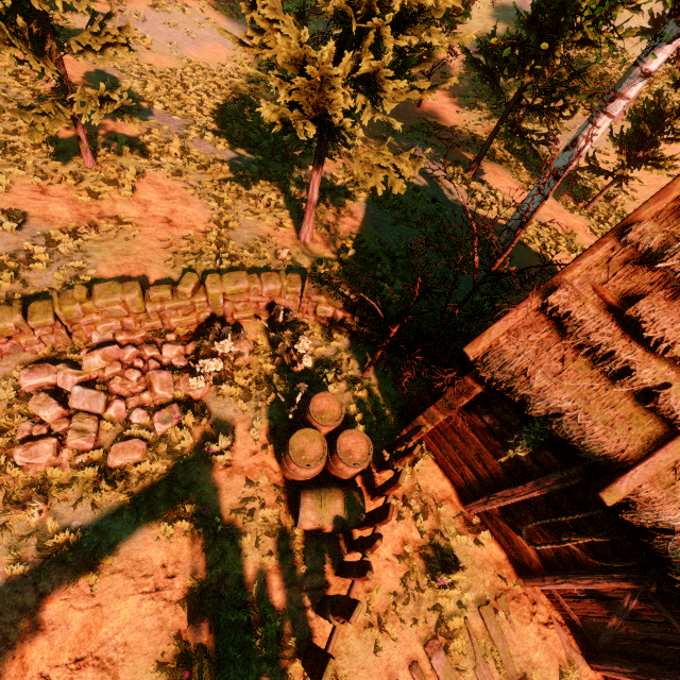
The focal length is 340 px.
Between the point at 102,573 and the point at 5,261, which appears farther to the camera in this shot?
the point at 5,261

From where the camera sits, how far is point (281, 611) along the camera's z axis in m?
4.96

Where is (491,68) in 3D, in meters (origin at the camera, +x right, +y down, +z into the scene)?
(5.31, -9.52, 11.92)

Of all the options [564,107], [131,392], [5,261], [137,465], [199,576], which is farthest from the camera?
[564,107]

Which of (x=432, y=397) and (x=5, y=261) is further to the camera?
(x=5, y=261)

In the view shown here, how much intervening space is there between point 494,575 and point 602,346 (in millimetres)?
4674

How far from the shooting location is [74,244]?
764 centimetres

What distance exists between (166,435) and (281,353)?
101 inches

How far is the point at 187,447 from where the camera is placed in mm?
5898

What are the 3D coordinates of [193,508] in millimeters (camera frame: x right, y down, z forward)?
(-2299, 2651, 5352)

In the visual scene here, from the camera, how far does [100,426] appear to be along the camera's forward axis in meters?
5.68

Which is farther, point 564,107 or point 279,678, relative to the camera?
point 564,107

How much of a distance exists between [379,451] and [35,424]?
19.4 feet

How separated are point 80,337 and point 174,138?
765 cm

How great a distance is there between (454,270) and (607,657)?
9186 millimetres

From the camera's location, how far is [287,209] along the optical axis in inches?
422

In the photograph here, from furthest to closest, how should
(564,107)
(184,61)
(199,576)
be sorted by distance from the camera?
(184,61), (564,107), (199,576)

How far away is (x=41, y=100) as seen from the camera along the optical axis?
10.9m

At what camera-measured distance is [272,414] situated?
6.64 meters

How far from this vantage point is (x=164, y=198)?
376 inches

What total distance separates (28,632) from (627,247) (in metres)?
8.74

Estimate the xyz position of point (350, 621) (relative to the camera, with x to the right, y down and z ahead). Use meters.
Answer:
(0.12, 3.31, 4.01)

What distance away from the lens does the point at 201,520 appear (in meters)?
5.32
